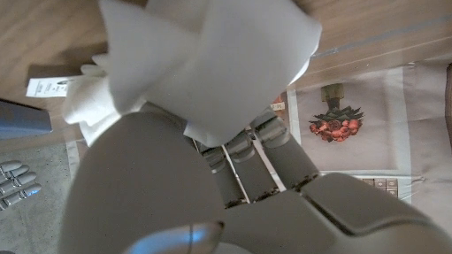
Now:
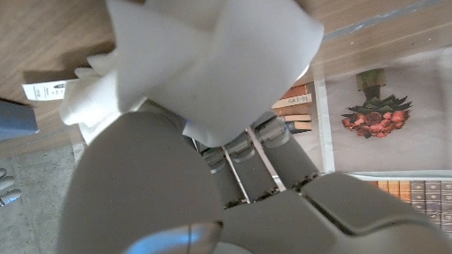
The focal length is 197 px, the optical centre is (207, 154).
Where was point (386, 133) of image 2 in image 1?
[344, 138]
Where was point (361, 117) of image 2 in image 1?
[324, 123]
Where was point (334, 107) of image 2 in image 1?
[303, 114]
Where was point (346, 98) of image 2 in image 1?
[313, 107]
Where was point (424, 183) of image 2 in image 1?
[373, 181]
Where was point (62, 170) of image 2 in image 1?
[54, 166]
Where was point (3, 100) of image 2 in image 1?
[29, 107]
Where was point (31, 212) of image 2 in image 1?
[23, 207]
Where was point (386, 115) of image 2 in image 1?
[344, 123]
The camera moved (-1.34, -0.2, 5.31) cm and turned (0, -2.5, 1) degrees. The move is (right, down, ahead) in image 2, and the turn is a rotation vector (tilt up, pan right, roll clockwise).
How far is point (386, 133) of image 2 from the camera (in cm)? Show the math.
Same point in image 1: (344, 138)
Lens distortion: small
With the camera's turn undone = (344, 138) rotated by (0, 2.5, -1) degrees = (357, 135)
Shift in x = 357 - 386 = -29 px
Pixels from centre = 357 - 207 = 150 px
Depth = (focal length · move right - pixels from centre · move ahead) / shift = (197 · (-1.34) - 150 · 5.31) / (-29) = (-263.98 - 796.5) / (-29) = -1060.48 / (-29) = 36.6 cm
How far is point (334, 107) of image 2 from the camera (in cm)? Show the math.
Same point in image 1: (303, 114)
Lens distortion: small
With the camera's turn undone = (303, 114) rotated by (0, 2.5, -1) degrees = (313, 111)
Shift in x = 313 - 334 = -21 px
Pixels from centre = 313 - 207 = 106 px
Depth = (focal length · move right - pixels from centre · move ahead) / shift = (197 · (-1.34) - 106 · 5.31) / (-21) = (-263.98 - 562.86) / (-21) = -826.84 / (-21) = 39.4 cm
